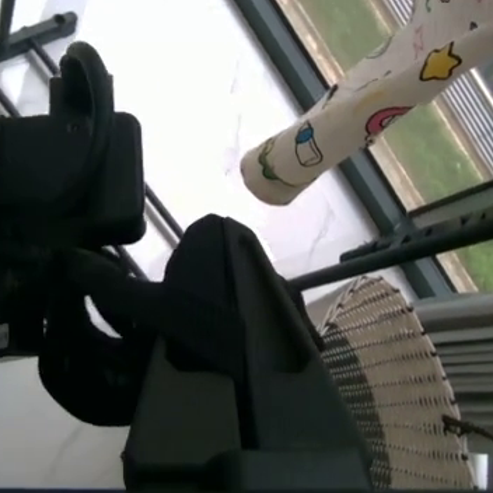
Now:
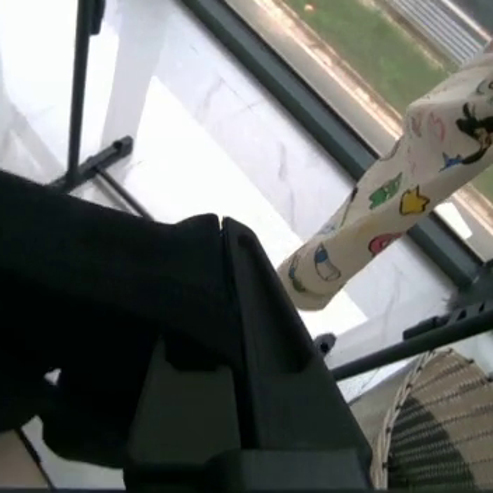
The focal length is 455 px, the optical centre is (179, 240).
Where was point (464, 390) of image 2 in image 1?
[383, 318]
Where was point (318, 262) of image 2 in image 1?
[299, 143]
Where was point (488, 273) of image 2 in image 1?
[408, 222]
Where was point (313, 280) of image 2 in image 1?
[288, 166]
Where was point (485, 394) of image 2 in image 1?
[402, 322]
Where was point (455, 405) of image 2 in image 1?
[371, 332]
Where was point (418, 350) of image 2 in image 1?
[354, 273]
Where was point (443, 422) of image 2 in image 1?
[356, 347]
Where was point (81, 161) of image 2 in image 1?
[14, 30]
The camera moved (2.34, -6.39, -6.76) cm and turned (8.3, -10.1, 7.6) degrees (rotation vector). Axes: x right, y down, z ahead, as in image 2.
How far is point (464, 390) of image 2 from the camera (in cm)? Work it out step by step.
Same point in image 1: (383, 318)
Lens distortion: too large to triangulate
Depth ~ 69.9 cm
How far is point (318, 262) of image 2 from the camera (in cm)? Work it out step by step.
Same point in image 1: (299, 143)
Lens distortion: small
With the camera's turn undone = (299, 143) rotated by (-8.3, 10.1, -7.6) degrees = (375, 185)
Parallax in y = 185 - 262 = -77 px
Pixels from centre = 185 - 240 = -55 px
Depth = (focal length * move down - pixels from centre * move ahead) / parallax = (455 * (-6.39) - (-55) * (-6.76)) / (-77) = (-2907.45 - 371.8) / (-77) = -3279.25 / (-77) = 42.6 cm
